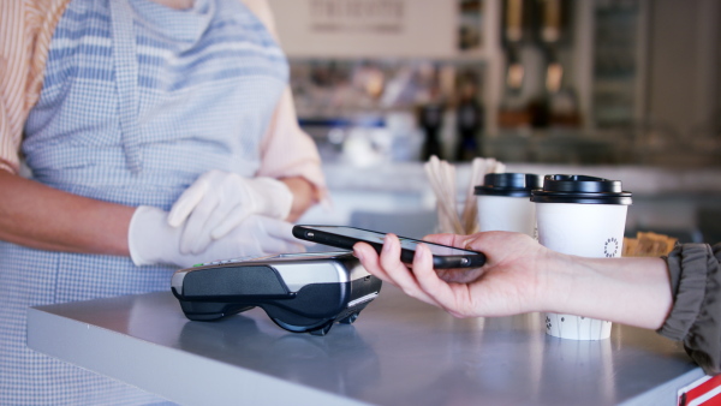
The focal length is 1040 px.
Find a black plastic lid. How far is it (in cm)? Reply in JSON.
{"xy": [581, 191], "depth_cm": 87.8}
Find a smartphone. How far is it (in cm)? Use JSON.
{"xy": [377, 243], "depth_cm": 83.0}
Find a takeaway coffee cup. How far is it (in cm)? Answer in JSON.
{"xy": [581, 234], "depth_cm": 89.3}
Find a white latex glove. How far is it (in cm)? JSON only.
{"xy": [225, 248], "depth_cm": 115.5}
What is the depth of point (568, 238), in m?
0.897
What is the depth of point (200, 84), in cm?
127.5
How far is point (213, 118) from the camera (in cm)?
128.6
